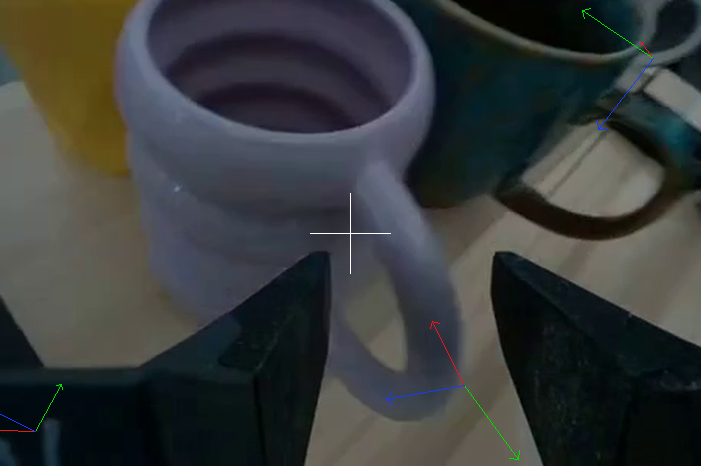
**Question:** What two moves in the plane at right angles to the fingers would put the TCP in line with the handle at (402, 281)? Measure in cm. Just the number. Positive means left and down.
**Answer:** +0.4, +0.3

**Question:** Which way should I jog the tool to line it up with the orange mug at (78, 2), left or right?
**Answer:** left

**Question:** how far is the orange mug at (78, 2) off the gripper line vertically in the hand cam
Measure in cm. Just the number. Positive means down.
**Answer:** -5.8

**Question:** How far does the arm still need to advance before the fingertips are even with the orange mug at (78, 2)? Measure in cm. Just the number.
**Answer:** 5.2

